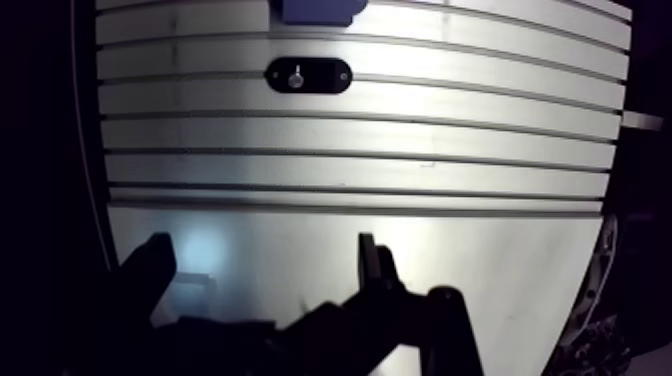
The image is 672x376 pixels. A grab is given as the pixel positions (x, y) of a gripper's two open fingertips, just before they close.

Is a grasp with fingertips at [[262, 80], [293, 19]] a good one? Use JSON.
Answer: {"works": false, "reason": "slips"}

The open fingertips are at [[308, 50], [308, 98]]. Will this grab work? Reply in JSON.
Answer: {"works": true}

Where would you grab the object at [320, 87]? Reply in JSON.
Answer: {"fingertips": [[309, 49], [309, 100]]}

